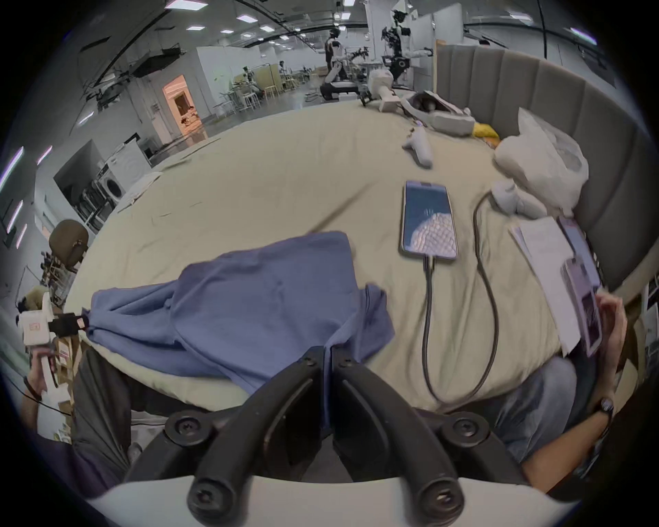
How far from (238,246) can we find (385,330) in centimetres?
23.1

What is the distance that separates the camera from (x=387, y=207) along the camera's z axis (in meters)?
0.275

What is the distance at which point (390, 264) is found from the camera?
0.730 feet

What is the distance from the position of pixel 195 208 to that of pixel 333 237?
343mm

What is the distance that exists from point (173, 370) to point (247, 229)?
231 mm

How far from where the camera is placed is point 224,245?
27.7 centimetres

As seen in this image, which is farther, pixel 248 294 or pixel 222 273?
pixel 222 273

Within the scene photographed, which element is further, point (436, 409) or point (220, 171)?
point (220, 171)

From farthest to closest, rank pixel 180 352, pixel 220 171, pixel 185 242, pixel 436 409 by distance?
pixel 220 171 → pixel 185 242 → pixel 180 352 → pixel 436 409

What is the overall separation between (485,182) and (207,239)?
539 millimetres

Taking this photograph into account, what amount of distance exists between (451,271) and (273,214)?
0.268 metres

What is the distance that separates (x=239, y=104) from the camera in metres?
4.062

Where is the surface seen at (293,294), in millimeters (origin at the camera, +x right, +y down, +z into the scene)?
(-35, 30, 183)

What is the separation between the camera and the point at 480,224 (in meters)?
0.235

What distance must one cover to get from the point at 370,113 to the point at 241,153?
1.627ft

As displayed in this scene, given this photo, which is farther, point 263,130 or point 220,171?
point 263,130

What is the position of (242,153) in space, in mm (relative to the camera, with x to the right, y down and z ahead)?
(-266, -337, 494)

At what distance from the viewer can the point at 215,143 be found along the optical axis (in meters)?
0.673

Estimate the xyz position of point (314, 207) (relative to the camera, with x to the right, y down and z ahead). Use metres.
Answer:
(-0.023, -0.088, 0.295)

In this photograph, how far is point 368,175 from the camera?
1.070 ft

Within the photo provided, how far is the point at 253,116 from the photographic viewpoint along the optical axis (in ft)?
10.710

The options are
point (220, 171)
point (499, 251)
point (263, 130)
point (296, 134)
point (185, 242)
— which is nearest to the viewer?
point (499, 251)

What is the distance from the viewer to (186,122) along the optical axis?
4.392 metres
